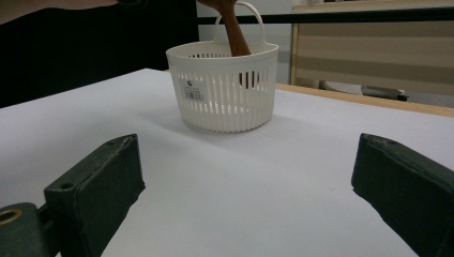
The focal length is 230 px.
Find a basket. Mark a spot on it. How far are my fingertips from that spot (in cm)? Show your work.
Where the fingertips would meet: at (244, 141), depth ≈ 11.2 cm
Basket: at (224, 84), depth ≈ 27.7 cm
Forward = object depth − fingertip depth = 27.7 − 11.2 = 16.5 cm
Right of the fingertips ≈ -1.1 cm
Down from the fingertips ≈ -5.9 cm
Straight-line distance = √(forward² + right² + down²) = √(16.5² + (-1.1)² + (-5.9)²) = 17.6 cm
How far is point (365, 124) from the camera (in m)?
0.310
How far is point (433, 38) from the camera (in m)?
1.037
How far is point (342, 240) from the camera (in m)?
0.165
